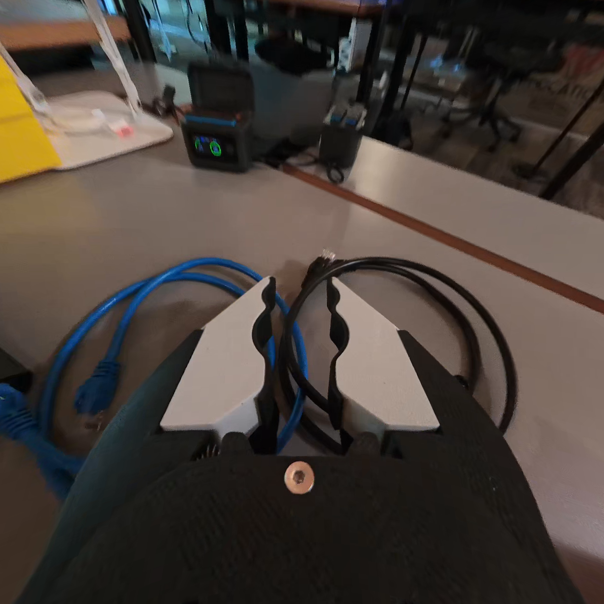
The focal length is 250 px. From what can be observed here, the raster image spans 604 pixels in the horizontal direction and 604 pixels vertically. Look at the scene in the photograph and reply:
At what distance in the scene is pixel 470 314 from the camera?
21.2 centimetres

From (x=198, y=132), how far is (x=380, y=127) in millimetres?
1723

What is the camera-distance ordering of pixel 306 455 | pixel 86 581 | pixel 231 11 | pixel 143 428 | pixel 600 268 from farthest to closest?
pixel 231 11 → pixel 600 268 → pixel 306 455 → pixel 143 428 → pixel 86 581

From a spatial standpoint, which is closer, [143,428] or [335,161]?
[143,428]

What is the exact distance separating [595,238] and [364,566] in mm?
422

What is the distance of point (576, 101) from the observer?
234.9 cm

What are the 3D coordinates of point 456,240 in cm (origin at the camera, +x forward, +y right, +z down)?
(27.0, 16.5, -6.5)

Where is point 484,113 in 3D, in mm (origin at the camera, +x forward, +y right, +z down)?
(2155, 1550, -1604)

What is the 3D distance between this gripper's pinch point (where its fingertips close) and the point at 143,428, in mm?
108

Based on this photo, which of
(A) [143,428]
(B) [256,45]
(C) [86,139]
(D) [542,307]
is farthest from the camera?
(B) [256,45]

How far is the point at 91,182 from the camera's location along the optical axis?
0.936 ft

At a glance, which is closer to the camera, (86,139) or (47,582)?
(47,582)

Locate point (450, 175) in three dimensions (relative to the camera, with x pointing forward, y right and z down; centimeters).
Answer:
(35.4, 20.8, -17.7)

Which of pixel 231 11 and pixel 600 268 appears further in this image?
pixel 231 11

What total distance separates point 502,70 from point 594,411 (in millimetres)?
2788

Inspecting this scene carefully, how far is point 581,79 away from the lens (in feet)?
7.43

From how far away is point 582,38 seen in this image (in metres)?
0.85

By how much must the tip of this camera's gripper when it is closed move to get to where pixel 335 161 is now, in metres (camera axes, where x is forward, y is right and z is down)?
(0.180, 0.044, -0.172)

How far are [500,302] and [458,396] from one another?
0.20m

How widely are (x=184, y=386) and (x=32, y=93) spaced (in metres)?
0.54

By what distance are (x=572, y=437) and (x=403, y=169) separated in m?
0.34

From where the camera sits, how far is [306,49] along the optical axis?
1.84 metres

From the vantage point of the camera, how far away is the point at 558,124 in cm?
244.4

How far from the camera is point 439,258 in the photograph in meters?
0.25

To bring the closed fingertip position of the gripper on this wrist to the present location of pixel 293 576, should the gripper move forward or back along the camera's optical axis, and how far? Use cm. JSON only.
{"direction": "back", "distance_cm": 11.5}

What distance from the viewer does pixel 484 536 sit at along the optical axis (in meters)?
0.04

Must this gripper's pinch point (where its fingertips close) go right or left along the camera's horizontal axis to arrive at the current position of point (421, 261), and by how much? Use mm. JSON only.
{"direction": "right", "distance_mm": 116}
